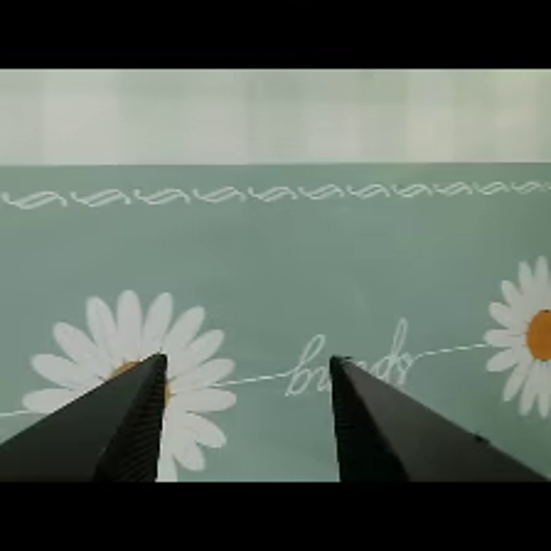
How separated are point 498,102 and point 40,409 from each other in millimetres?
370

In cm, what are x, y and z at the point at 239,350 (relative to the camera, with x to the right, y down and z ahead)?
(-1.0, 4.0, 35.9)

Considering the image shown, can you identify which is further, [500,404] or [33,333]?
[500,404]

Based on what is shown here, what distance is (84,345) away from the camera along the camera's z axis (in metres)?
0.33

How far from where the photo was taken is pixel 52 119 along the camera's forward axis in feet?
1.04

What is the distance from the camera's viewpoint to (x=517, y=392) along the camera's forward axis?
447 millimetres

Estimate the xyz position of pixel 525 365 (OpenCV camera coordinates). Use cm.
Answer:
(20.4, 6.1, 44.9)

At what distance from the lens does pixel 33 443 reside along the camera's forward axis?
77 mm

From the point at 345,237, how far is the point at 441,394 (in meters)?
0.14

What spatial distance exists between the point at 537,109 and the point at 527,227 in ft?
0.29

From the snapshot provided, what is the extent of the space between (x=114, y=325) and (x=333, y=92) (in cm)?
20.2

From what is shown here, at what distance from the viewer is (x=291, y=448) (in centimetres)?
37.1

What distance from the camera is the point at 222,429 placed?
354mm

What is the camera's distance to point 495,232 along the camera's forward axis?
433 mm

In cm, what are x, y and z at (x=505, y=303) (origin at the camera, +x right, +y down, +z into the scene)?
(18.4, 1.4, 43.8)

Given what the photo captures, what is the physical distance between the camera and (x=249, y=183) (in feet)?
1.18

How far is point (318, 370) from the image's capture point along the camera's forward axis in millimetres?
379

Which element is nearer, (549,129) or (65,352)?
(65,352)

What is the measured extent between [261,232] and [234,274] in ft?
0.10

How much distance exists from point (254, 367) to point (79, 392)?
0.10m
